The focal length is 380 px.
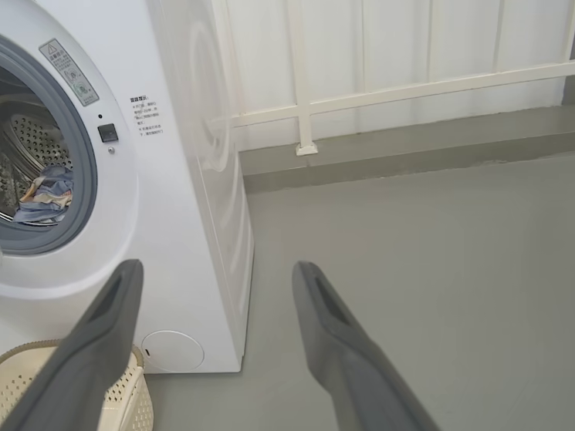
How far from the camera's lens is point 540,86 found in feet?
4.387

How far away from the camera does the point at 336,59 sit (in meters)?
1.197

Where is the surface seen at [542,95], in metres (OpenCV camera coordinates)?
(0.792, -0.379, 1.353)

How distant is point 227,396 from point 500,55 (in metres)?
1.216

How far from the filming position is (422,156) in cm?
121.2

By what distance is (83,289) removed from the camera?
0.520m

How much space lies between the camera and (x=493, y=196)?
103.3 centimetres

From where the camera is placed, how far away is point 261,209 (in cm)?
111.8

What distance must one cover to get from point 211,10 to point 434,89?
2.611 feet

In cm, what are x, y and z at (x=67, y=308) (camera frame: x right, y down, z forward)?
(-34.1, 14.9, 53.7)

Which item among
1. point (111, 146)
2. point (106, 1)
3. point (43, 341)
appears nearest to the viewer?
point (106, 1)

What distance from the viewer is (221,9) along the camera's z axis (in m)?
1.061

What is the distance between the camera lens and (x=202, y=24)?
22.42 inches

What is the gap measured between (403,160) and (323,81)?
34.3 centimetres

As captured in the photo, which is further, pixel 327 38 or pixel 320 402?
pixel 327 38

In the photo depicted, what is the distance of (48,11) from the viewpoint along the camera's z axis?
1.106 ft

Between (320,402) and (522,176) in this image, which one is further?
(522,176)

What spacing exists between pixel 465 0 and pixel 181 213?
43.41 inches

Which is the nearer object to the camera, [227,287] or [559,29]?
[227,287]

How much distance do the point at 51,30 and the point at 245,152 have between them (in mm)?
959

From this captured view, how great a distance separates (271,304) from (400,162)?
2.204 ft

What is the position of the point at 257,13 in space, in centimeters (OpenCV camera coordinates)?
(-8.7, -59.0, 109.4)

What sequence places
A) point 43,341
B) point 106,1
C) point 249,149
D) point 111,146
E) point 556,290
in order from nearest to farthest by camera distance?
point 106,1, point 111,146, point 43,341, point 556,290, point 249,149
